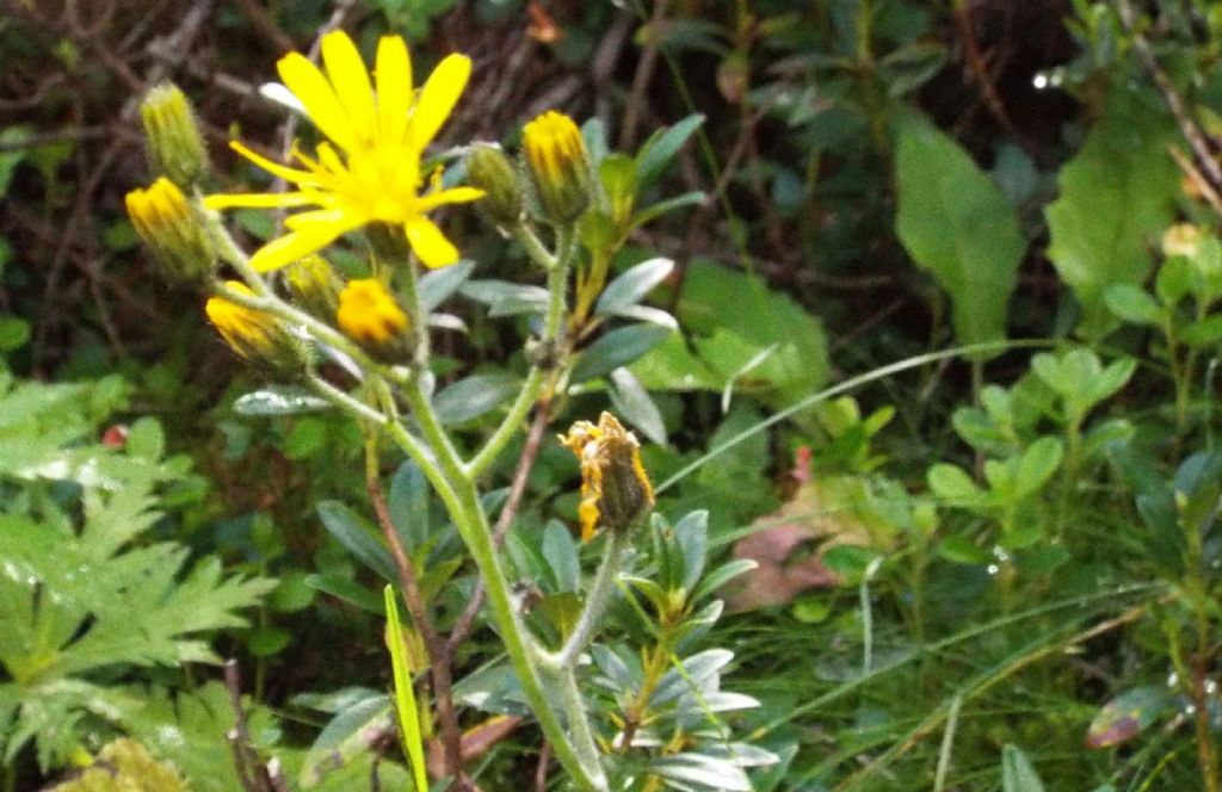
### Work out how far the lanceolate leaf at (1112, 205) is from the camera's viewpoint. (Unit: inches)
19.2 inches

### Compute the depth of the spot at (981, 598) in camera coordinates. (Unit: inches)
15.9 inches

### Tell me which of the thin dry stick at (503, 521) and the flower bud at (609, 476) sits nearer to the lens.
The flower bud

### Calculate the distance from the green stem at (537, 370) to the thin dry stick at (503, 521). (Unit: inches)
1.9 inches

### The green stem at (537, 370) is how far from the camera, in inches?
11.4 inches

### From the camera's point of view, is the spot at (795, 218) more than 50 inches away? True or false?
False

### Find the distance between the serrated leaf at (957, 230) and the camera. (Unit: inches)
19.6 inches

